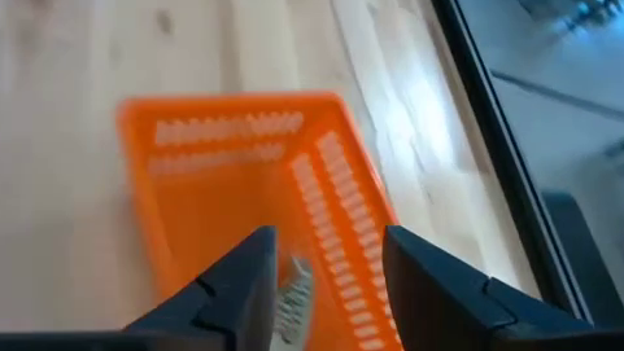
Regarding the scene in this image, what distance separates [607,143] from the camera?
265.6cm

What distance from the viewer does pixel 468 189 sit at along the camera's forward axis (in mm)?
337

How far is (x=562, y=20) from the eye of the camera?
3242 millimetres

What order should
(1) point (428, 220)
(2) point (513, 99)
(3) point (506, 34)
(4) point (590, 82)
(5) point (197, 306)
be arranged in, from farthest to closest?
(4) point (590, 82) > (3) point (506, 34) > (2) point (513, 99) > (1) point (428, 220) > (5) point (197, 306)

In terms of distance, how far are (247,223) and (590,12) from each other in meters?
3.867

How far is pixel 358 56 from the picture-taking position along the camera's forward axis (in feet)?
1.119

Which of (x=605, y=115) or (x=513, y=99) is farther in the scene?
(x=605, y=115)

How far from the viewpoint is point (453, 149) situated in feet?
1.149

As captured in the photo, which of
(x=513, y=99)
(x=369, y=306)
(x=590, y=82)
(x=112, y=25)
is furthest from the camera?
(x=590, y=82)

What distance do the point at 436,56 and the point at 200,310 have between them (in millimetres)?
387

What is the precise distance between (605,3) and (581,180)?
1665mm

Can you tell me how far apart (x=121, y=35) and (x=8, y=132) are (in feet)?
0.278

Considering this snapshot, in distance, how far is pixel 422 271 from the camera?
8.6 cm

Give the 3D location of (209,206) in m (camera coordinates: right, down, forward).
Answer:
(-0.053, 0.016, 0.216)

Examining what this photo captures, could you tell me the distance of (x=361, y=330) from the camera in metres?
0.218

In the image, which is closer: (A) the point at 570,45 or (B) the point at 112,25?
(B) the point at 112,25

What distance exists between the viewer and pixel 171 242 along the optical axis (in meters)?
0.198

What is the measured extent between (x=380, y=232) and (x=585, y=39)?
3.872m

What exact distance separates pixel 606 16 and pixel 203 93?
166.67 inches

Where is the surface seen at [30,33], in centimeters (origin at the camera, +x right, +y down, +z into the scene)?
(-14.4, -7.3, 21.0)

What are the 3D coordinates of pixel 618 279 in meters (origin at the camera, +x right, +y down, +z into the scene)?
(1.444, 0.490, 2.018)

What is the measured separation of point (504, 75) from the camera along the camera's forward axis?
2.405 meters

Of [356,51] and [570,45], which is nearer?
[356,51]
